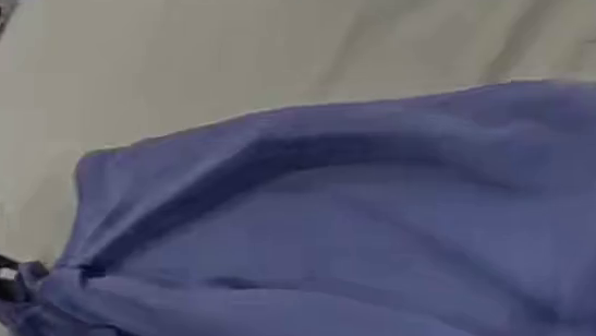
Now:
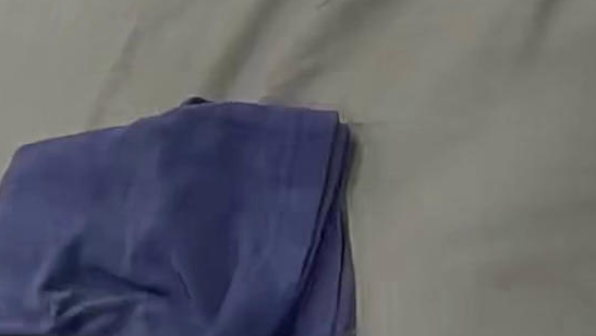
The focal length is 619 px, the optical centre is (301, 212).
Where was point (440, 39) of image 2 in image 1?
out of view
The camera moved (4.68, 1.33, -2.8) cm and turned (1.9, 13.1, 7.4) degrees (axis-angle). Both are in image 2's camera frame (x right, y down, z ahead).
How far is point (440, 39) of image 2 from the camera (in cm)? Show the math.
Same point in image 1: out of view, so can't triangulate
Estimated depth ≈ 23.7 cm
